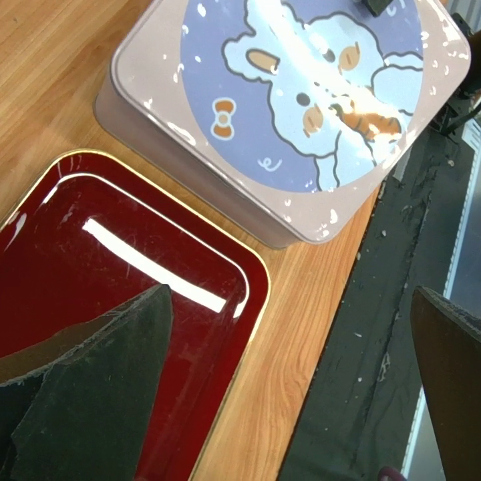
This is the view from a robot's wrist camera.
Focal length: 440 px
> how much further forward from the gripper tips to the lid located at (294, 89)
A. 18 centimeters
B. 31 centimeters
A.
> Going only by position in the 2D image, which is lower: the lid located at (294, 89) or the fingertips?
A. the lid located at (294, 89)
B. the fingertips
B.
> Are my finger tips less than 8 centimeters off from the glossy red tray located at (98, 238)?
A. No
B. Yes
A.
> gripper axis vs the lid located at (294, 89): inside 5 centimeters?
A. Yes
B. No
A.
